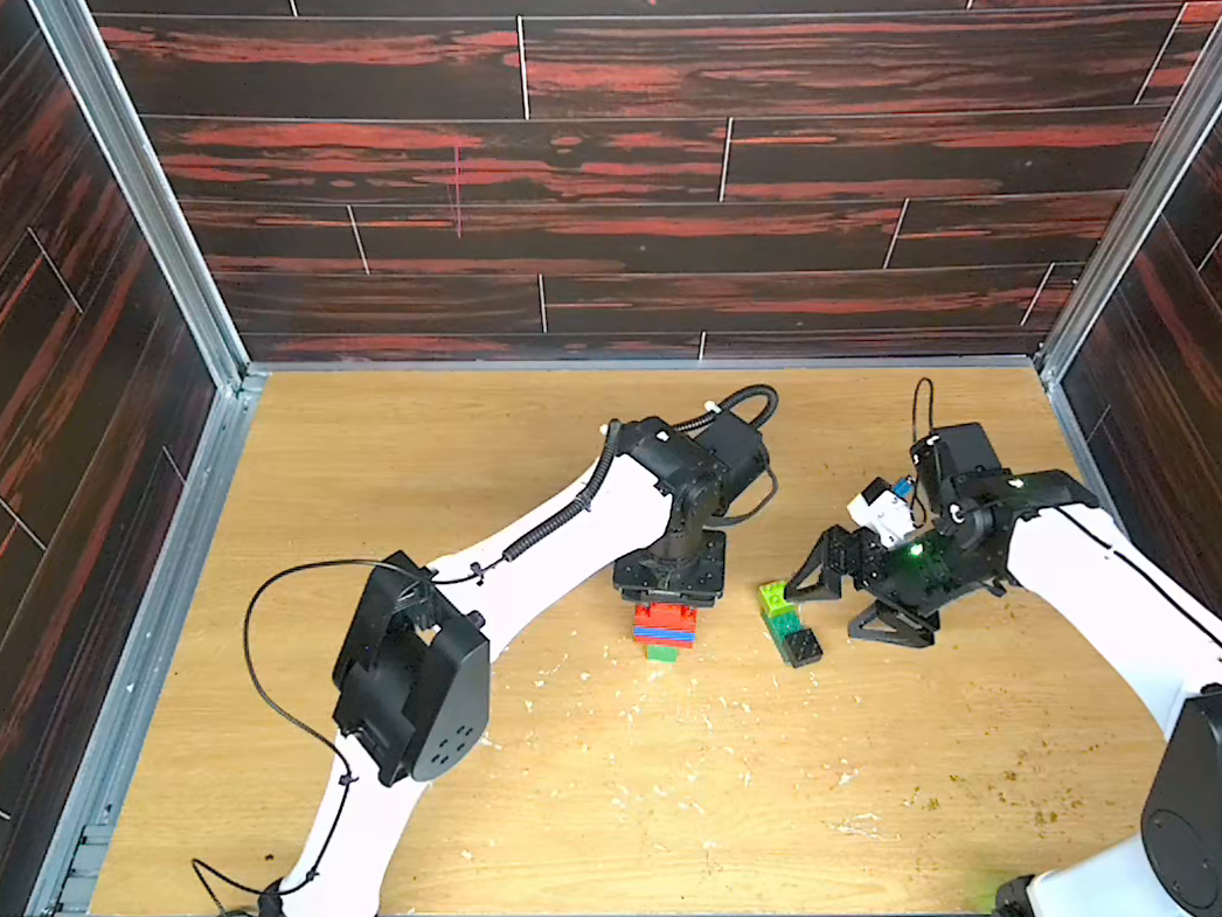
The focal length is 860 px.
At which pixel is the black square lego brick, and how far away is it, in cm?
(803, 646), 91.3 cm
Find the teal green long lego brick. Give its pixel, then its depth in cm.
(779, 625), 95.1 cm
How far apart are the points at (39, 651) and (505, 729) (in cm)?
46.8
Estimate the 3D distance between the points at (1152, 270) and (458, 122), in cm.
85.4
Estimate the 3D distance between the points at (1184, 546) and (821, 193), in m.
0.586
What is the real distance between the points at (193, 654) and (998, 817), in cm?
86.0
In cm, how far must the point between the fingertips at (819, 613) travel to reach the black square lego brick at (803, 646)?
8.8
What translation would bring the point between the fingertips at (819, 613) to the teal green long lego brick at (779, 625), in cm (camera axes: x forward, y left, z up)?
11.0, 1.6, -3.4
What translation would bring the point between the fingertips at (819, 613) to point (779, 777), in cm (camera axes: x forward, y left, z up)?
2.4, 3.4, -17.0
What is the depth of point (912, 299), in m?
1.178
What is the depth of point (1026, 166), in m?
1.008
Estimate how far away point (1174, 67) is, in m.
0.908
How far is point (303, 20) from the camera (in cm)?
86.7
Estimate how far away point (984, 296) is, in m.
1.174
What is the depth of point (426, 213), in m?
1.045
